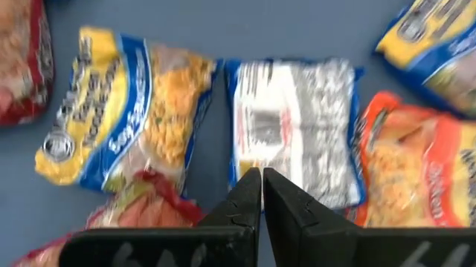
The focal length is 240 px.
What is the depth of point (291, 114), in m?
0.18
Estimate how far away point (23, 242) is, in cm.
18.2
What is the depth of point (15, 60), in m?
0.17
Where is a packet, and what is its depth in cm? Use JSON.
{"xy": [131, 113], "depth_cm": 16.8}
